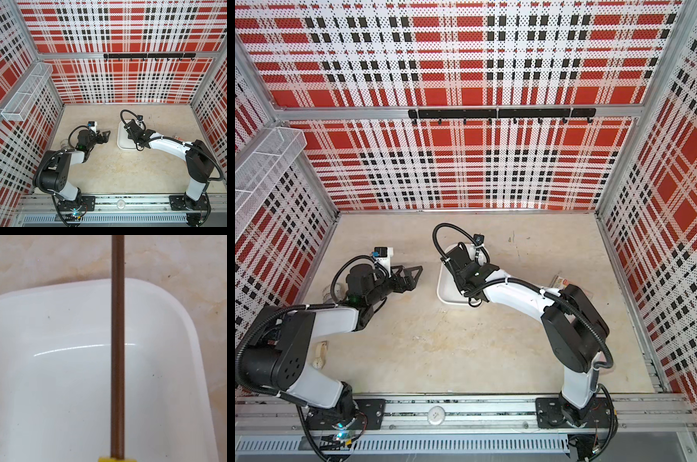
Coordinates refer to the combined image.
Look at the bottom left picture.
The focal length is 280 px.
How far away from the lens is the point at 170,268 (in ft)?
0.902

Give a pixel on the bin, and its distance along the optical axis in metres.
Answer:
[11,397], 0.230 metres

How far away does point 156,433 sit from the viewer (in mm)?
212

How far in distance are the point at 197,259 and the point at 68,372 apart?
15.6cm

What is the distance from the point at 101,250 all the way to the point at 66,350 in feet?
0.360

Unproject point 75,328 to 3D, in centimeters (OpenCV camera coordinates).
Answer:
(-2.9, -1.3, 22.8)

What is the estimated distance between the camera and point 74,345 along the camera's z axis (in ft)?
0.792

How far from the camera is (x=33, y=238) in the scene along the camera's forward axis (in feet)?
1.024

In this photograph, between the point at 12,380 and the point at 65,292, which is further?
the point at 12,380

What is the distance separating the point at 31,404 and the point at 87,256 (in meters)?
0.149

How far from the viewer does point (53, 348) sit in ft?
0.793

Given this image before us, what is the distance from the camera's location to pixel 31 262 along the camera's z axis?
0.983 ft

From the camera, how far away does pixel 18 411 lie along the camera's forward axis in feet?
0.743

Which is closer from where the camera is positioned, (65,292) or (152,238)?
(65,292)

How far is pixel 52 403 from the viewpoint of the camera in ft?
0.744

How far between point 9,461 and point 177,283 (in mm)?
203

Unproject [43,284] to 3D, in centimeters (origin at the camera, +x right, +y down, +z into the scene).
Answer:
(-6.8, -5.7, 28.6)
